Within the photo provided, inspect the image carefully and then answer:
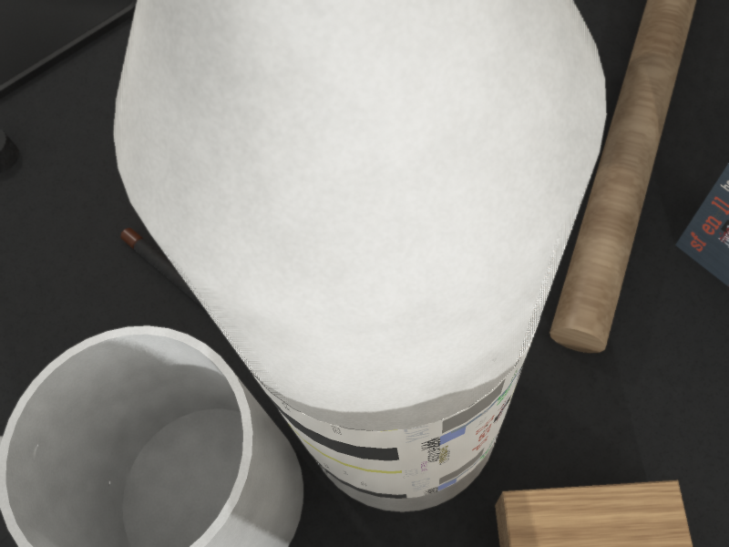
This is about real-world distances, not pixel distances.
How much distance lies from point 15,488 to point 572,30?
222mm

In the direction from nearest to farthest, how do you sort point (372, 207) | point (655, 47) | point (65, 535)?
point (372, 207) < point (65, 535) < point (655, 47)

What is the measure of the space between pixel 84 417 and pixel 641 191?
0.267 meters

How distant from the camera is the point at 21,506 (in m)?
0.245

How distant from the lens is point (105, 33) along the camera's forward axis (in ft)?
1.493

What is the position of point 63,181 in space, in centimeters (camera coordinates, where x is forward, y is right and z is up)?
(41.5, -16.5, 5.0)

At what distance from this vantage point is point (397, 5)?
3.52 inches

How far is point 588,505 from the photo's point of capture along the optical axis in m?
0.285

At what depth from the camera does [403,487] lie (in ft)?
0.878

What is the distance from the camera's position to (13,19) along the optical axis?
457mm

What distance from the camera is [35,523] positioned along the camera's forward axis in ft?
0.813

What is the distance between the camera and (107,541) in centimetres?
30.2

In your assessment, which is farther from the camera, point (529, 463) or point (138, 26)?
point (529, 463)

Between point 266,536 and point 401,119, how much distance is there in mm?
225

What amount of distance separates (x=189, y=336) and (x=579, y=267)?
18.2 cm

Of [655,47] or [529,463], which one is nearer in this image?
[529,463]

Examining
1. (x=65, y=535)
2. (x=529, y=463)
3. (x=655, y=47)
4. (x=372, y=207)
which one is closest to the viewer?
(x=372, y=207)

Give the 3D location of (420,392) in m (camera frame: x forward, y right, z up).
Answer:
(0.160, 0.012, -0.025)

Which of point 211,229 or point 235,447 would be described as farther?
point 235,447

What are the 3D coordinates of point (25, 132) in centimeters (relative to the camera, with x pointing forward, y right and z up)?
(43.1, -19.3, 8.0)

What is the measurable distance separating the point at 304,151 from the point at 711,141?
1.152 ft

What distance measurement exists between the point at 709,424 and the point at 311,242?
0.284m

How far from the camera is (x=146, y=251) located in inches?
15.11
